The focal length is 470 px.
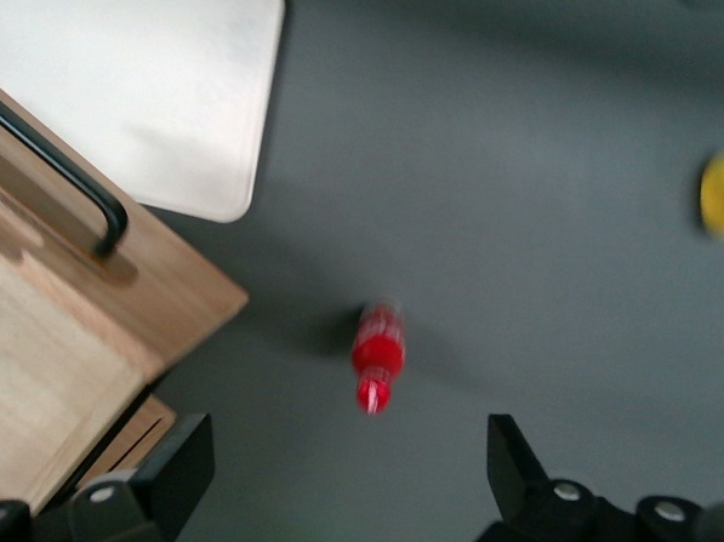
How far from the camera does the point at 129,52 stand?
507 mm

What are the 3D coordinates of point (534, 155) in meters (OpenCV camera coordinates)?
(0.188, -0.126, 0.502)

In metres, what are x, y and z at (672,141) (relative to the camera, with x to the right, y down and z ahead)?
(0.335, -0.140, 0.488)

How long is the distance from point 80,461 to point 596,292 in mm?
515

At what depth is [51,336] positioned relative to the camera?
26.0 cm

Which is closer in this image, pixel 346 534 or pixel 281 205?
pixel 281 205

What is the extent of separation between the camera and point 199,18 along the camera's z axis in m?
0.494

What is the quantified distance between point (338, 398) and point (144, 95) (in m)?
0.420

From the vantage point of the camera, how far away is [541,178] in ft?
1.666

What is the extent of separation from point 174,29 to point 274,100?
0.129m

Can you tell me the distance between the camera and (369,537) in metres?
0.638

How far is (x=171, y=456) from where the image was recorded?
11.6 centimetres

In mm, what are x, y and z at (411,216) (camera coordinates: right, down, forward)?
(57, -62, 529)

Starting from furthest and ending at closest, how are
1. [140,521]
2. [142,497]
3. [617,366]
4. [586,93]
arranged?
[617,366], [586,93], [142,497], [140,521]

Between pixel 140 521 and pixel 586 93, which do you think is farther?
pixel 586 93

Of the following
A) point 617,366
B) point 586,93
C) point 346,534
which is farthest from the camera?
point 346,534

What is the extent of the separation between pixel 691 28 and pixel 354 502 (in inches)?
26.69

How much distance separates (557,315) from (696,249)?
6.71 inches

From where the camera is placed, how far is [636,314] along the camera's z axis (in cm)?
53.7

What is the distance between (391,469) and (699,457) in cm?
38.9

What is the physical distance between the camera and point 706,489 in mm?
586

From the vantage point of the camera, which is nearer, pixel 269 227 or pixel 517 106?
pixel 517 106

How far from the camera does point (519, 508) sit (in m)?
0.103
